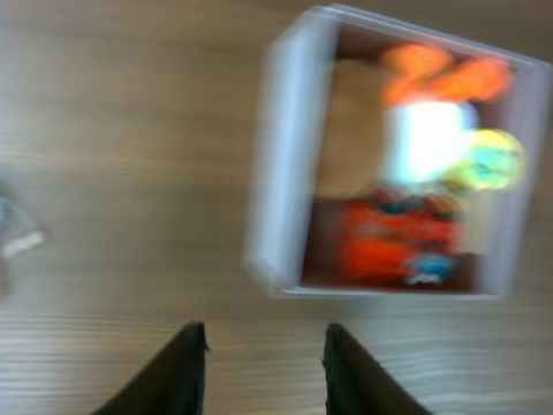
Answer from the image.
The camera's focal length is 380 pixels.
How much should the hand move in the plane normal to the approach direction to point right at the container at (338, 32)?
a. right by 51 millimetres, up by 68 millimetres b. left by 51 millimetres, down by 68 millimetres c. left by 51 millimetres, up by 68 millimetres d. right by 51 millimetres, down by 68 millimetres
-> a
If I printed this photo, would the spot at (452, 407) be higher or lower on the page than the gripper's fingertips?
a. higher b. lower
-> b
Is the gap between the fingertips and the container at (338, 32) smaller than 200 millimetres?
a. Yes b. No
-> b
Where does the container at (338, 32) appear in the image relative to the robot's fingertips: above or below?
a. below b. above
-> b
